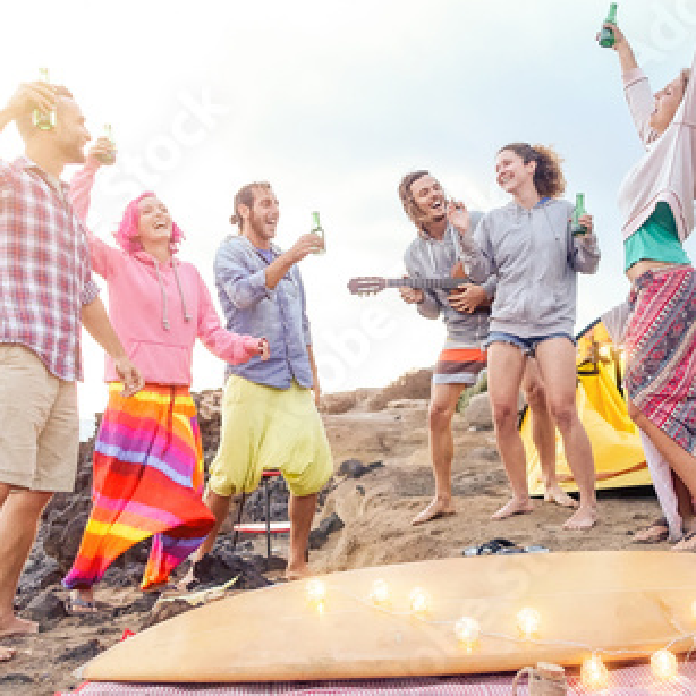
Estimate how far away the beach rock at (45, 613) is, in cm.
356.2
